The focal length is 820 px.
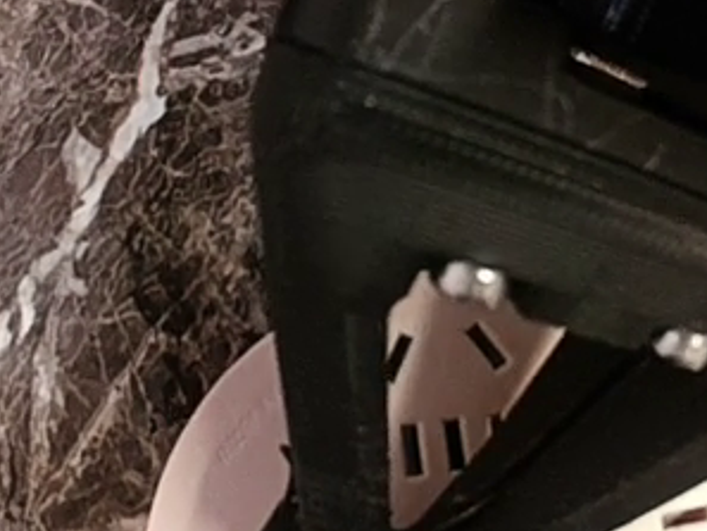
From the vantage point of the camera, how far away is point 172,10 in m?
0.174

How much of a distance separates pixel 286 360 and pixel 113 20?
12.9 cm

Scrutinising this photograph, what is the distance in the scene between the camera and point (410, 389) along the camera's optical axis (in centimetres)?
12.2

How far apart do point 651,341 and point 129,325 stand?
11.1 centimetres

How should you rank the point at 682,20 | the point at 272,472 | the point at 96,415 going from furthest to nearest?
the point at 96,415
the point at 272,472
the point at 682,20

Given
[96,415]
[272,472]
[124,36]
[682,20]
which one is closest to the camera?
[682,20]

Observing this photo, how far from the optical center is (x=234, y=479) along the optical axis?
11.6cm

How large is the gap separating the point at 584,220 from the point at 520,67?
13mm

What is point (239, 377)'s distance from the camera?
0.120 meters

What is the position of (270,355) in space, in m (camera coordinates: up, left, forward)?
(-0.013, 0.012, 0.120)

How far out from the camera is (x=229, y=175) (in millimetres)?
163

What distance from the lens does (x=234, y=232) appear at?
16.0 cm

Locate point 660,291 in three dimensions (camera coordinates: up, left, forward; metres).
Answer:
(-0.002, -0.025, 0.063)

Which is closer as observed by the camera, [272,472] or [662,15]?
[662,15]

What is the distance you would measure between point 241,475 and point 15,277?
7.1 centimetres

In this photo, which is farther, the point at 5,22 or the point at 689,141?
the point at 5,22

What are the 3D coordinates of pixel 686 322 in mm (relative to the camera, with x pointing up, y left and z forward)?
(-5, -28, 65)

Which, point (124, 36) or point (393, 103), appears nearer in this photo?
point (393, 103)

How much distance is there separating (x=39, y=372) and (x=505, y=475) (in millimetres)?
97

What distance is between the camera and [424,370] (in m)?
0.123

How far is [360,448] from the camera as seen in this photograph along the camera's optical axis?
0.258ft

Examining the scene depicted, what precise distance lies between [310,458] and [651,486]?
3.7 cm

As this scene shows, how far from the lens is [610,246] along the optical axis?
0.060 m
